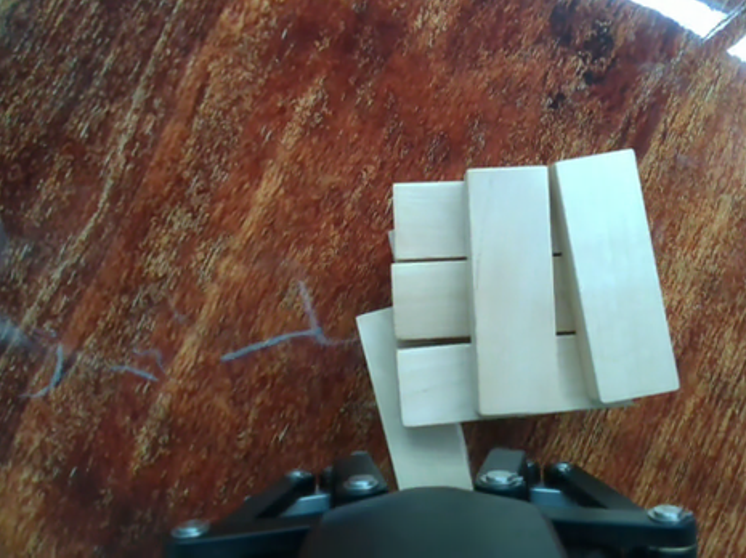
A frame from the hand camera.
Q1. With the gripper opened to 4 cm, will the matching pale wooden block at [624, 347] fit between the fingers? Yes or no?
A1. yes

